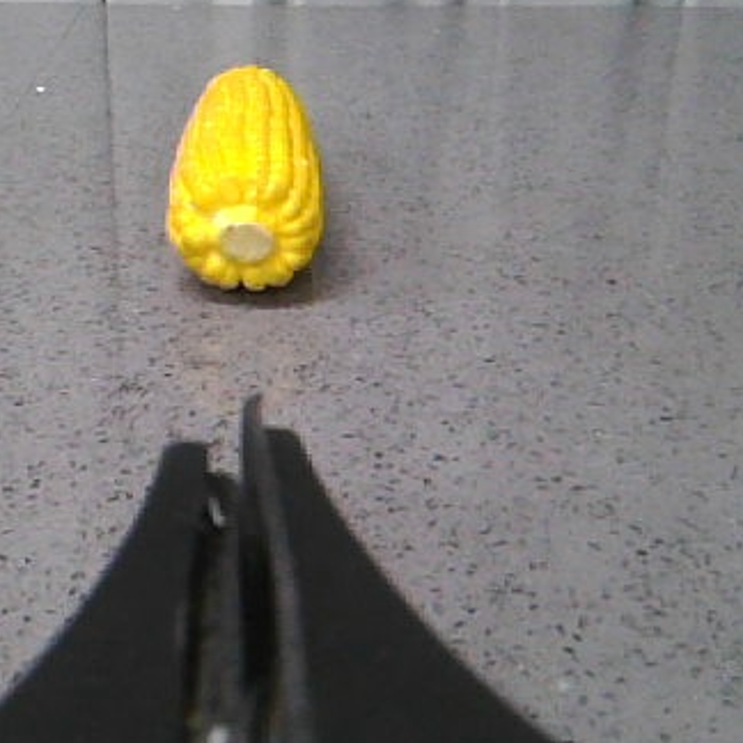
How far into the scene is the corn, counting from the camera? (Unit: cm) Close to 36 cm.
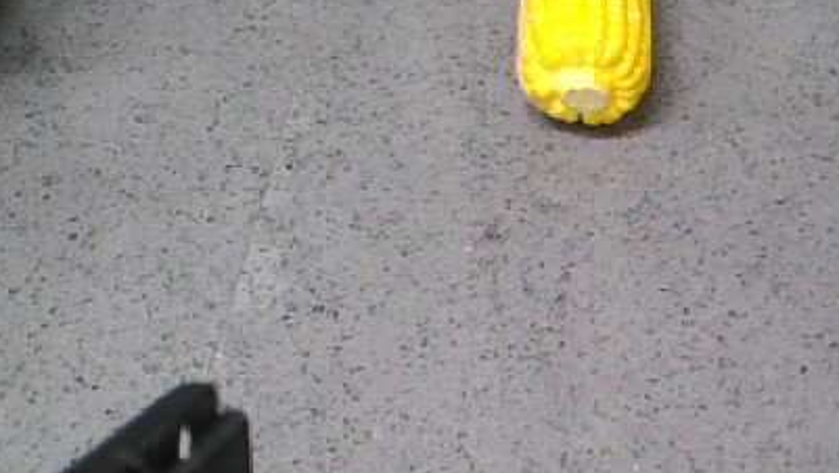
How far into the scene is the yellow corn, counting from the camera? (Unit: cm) Close to 38 cm.
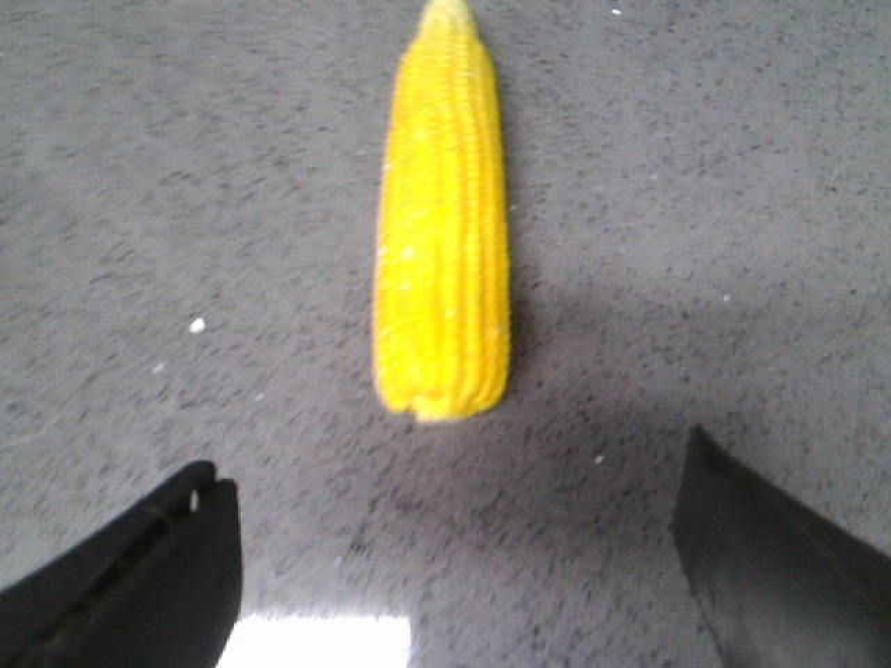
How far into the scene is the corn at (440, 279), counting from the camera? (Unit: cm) Close to 25 cm.
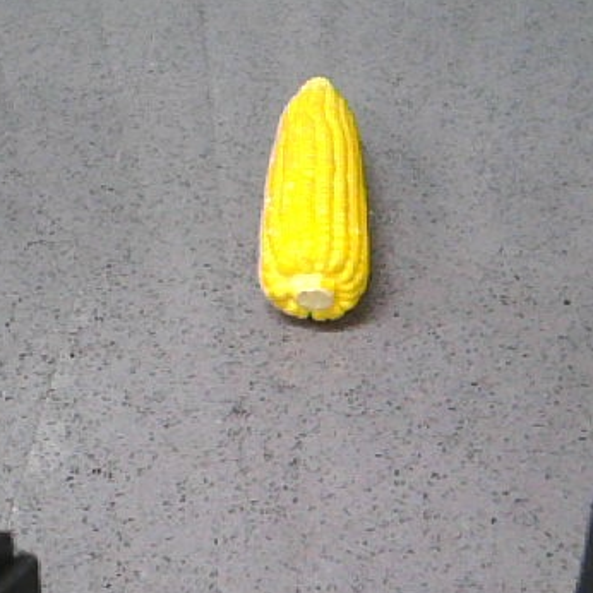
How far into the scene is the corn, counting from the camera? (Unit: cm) Close to 38 cm.
